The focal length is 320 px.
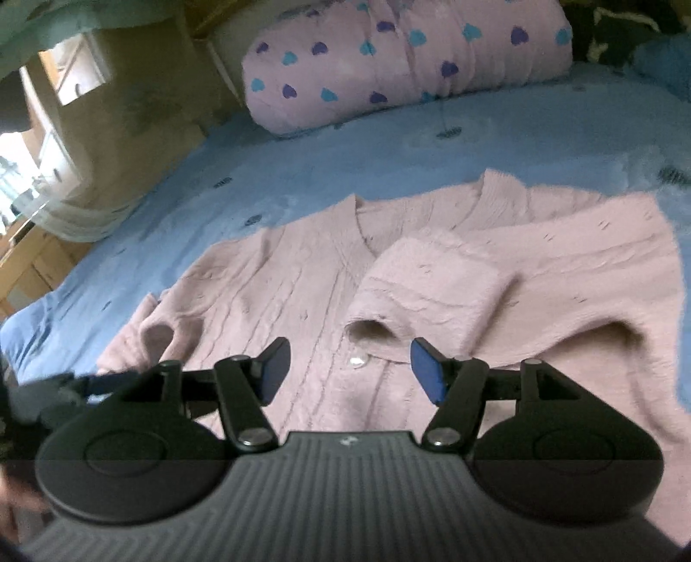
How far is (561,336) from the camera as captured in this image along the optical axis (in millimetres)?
151

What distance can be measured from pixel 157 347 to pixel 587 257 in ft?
1.37

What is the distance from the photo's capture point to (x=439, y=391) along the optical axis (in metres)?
0.10

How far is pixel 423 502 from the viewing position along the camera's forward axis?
0.04m

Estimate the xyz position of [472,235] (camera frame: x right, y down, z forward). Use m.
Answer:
(0.105, -0.028, 0.262)

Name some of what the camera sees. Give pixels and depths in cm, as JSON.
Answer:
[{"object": "pink pillow", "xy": [406, 56], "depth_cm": 58.2}, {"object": "shiny button", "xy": [359, 361], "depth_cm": 21.2}]

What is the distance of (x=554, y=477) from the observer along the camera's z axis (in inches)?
1.49

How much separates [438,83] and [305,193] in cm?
41.6

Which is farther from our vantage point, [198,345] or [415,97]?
[415,97]

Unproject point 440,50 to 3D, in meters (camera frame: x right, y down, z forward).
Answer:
(0.190, -0.460, 0.546)

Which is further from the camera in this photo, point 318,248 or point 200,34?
point 200,34

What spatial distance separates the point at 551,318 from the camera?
0.17m

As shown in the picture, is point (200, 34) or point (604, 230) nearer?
point (604, 230)

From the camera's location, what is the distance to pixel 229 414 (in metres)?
0.06

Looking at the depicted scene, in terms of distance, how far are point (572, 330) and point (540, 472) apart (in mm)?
142

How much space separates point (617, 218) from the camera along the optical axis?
0.18 metres

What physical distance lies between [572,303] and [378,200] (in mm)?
262

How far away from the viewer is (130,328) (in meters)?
0.31
